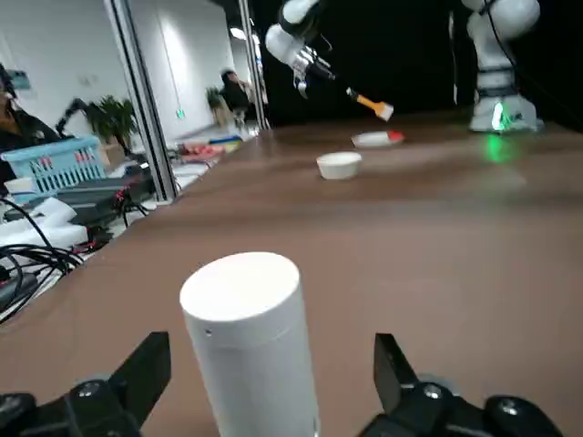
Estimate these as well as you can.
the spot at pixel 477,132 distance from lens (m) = 1.220
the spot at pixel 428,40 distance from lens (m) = 1.735
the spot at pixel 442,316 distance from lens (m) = 0.389
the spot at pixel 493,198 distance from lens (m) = 0.675
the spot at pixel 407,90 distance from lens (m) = 1.842
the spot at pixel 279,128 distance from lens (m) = 1.918
